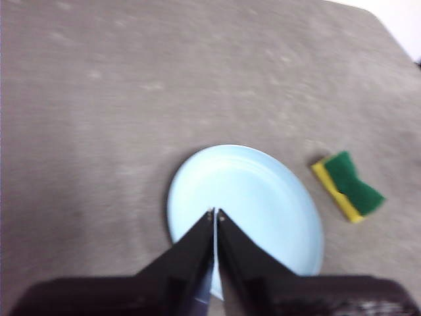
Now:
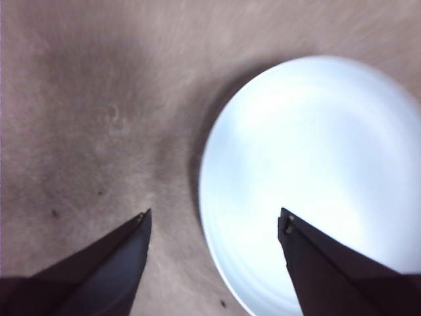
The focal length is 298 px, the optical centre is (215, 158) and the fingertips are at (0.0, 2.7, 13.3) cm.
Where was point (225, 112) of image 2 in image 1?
[187, 164]
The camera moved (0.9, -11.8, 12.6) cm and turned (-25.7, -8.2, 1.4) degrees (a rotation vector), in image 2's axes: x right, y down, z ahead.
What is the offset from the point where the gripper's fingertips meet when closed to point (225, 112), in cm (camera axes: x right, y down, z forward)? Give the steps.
In image 1: (187, 164)
Lens distortion: small
Corrected for the turn = (187, 164) rotated by (25.7, 8.2, -1.4) degrees = (228, 22)
Parallax in y = 22 − 112 = -90 px
Pixels from centre = 22 − 158 = -136 px
Depth = (focal length × move down − pixels from centre × move ahead) ÷ parallax = (298 × (-11.8) − (-136) × 12.6) ÷ (-90) = (-3516.4 − (-1713.6)) ÷ (-90) = -1802.8 ÷ (-90) = 20.0 cm
Right of the camera = (x − centre x) × depth ÷ focal length = (225 − 215) × 20.0 ÷ 298 = 0.7 cm
Down from the camera = (y − centre y) × depth ÷ focal length = (112 − 158) × 20.0 ÷ 298 = -3.1 cm
Offset = (right, down, depth) − fingertips = (0.7, -3.1, 20.0) − (0.0, 2.7, 13.3) = (0.7, -5.8, 6.7) cm
Between the fingers? no
